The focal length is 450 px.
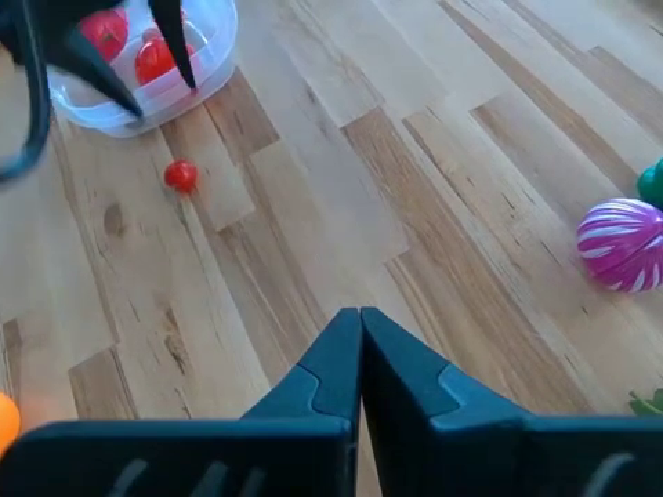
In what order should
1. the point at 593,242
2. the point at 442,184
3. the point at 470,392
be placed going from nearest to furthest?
1. the point at 470,392
2. the point at 593,242
3. the point at 442,184

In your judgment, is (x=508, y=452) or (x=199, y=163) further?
(x=199, y=163)

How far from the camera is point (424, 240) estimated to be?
0.312 m

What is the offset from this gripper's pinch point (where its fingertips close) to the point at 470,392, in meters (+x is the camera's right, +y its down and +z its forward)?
(0.013, 0.002, -0.043)

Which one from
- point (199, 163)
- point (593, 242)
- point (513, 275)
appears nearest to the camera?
point (593, 242)

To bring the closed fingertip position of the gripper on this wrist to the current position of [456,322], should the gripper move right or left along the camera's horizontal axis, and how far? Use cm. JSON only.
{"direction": "right", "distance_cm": 7.2}

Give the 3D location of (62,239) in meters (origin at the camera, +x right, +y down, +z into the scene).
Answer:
(-0.222, -0.007, 0.362)

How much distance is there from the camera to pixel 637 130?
1.042ft

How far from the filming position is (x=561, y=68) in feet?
1.139

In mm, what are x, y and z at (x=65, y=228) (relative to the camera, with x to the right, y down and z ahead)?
(-222, -17, 365)

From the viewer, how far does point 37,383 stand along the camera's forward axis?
319 millimetres

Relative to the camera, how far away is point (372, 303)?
0.987ft

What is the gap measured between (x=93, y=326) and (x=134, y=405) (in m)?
0.071

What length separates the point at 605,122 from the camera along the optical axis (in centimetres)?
32.4

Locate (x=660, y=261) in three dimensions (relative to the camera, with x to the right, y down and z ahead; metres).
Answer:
(0.182, 0.007, 0.253)

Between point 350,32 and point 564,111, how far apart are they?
0.193 meters

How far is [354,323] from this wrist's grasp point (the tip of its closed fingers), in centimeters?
1.5

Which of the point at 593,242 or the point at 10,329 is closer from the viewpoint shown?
the point at 593,242

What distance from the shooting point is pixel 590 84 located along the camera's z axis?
1.106 ft

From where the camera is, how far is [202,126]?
0.385 metres

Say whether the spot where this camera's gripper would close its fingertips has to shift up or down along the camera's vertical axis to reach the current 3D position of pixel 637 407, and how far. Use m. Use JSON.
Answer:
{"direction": "down", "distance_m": 0.070}

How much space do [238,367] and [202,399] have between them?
0.104 feet

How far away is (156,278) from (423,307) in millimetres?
196

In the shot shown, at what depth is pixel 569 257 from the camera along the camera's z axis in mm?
292

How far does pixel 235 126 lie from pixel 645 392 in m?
0.341
